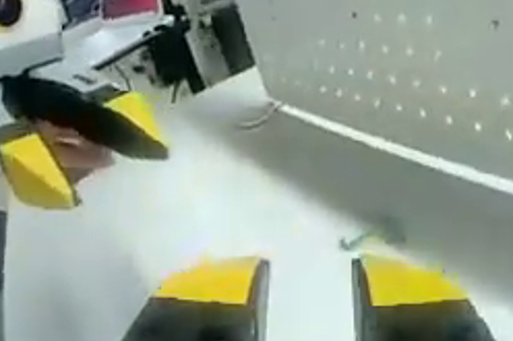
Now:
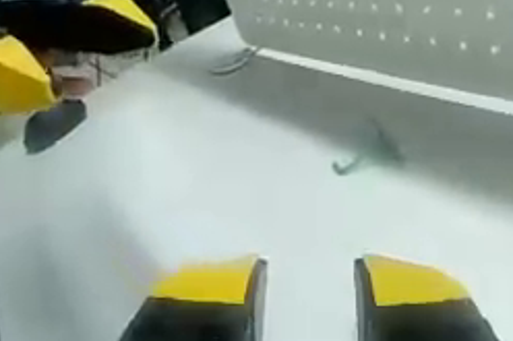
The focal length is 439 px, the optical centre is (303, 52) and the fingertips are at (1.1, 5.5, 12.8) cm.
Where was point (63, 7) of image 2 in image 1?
[84, 103]
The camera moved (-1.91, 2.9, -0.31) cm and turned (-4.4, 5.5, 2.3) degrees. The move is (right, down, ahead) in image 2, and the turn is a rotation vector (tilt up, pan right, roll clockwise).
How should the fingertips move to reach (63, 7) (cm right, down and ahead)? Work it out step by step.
Same point in image 1: (84, 103)
Lens distortion: too large to triangulate
Depth by eye ≈ 19.8 cm
Right of the camera ≈ -12.2 cm
Down from the camera ≈ -2.3 cm
From the fingertips = (right, down, depth) − fingertips = (-12.2, -2.3, 19.8) − (1.1, 5.5, 12.8) = (-13.3, -7.8, 7.0) cm
If I closed now, would that point be between the fingertips? no
